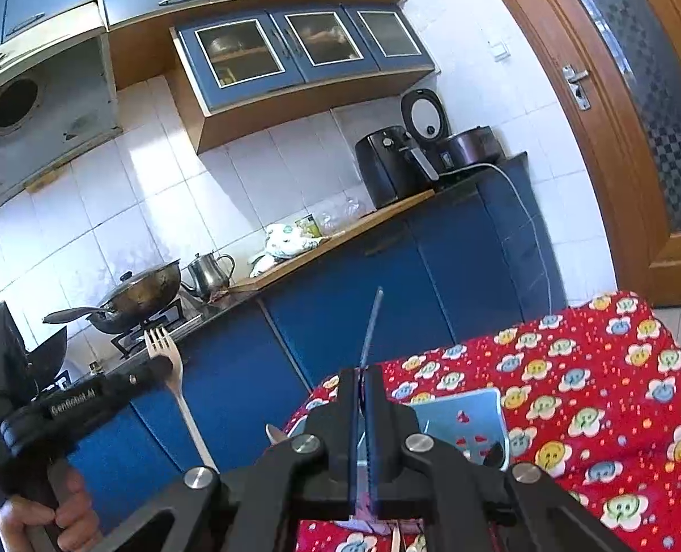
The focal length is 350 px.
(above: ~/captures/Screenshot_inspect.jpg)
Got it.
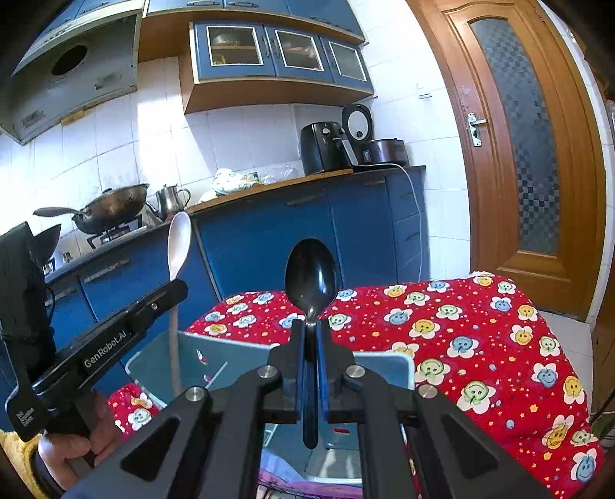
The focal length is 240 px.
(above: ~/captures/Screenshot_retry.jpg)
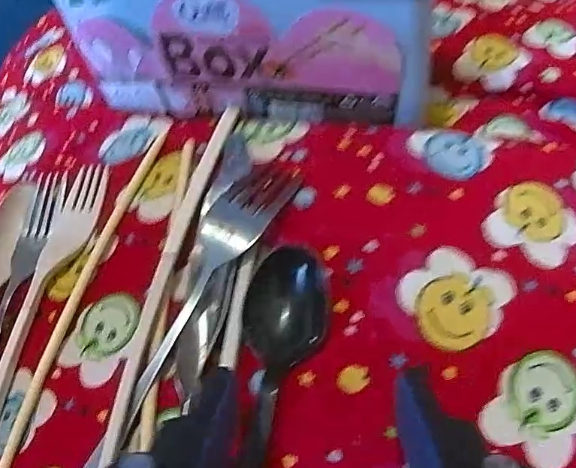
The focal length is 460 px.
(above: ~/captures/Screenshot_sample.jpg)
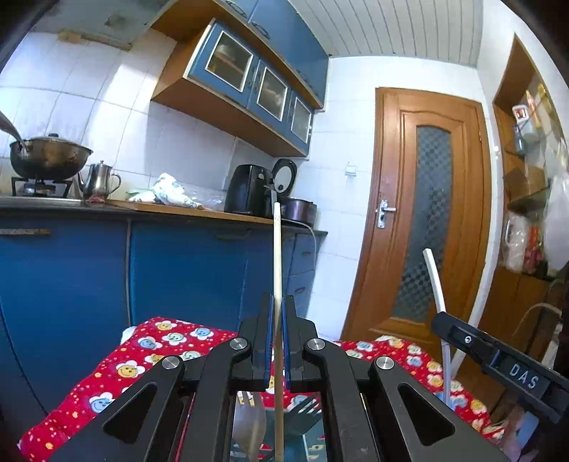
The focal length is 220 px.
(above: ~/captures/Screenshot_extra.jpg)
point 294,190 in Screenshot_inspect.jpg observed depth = 1.371 m
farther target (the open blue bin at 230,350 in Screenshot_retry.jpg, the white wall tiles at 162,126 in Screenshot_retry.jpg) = the white wall tiles
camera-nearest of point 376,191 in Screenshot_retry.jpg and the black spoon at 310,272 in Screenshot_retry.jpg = the black spoon at 310,272 in Screenshot_retry.jpg
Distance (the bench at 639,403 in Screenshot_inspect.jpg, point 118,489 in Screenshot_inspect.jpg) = 0.947 m
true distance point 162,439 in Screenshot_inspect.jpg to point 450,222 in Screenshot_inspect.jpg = 1.012 m
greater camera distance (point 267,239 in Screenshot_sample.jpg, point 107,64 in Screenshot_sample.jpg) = point 107,64 in Screenshot_sample.jpg
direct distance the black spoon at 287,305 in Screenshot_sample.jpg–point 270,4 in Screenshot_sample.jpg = 0.116 m
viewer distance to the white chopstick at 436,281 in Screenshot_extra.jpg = 0.149 m
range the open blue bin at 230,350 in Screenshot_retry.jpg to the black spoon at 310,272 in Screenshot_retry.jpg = 0.081 m
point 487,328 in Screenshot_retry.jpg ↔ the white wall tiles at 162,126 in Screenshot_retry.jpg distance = 1.338 m
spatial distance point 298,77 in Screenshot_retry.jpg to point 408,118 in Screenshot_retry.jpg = 0.689 m
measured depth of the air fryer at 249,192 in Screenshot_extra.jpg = 1.081 m
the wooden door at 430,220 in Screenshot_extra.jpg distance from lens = 1.118 m
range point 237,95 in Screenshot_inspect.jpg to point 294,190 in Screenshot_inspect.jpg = 0.486 m
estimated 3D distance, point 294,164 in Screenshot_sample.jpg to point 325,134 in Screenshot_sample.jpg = 0.023 m
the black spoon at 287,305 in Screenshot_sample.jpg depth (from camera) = 0.151 m
